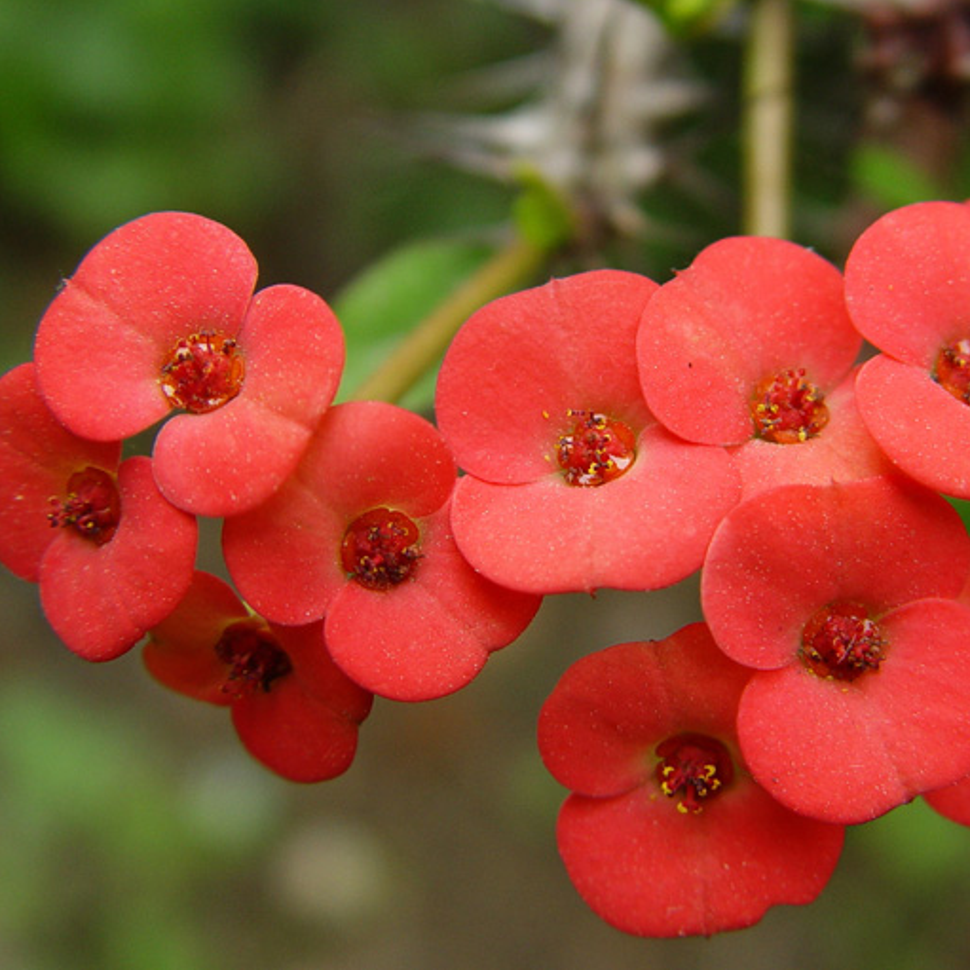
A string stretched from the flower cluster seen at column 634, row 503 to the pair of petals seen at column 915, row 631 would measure 13mm.
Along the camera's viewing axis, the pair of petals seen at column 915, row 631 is 65mm out.
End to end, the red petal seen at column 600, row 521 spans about 12mm.
